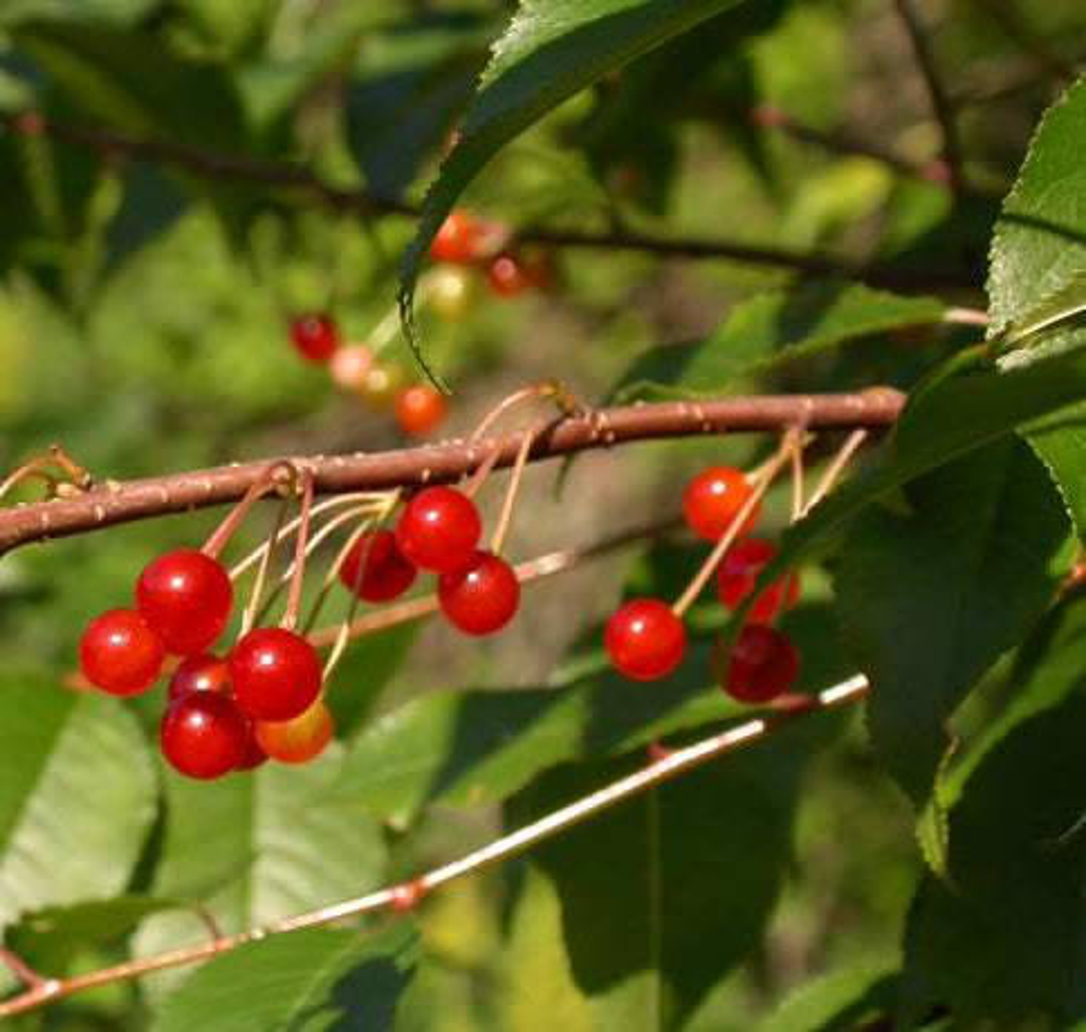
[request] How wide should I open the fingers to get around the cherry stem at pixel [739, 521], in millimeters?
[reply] That'd be about 1mm.
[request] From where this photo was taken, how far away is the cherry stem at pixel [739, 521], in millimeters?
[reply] Roughly 216mm.
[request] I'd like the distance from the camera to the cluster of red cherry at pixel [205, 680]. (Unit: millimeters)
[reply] That's 209mm.
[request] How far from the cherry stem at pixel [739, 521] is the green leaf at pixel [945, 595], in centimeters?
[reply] It comes to 2.1cm.
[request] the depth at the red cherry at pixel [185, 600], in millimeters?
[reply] Approximately 194mm.
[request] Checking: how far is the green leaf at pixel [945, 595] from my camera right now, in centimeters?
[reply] Approximately 20.4cm.
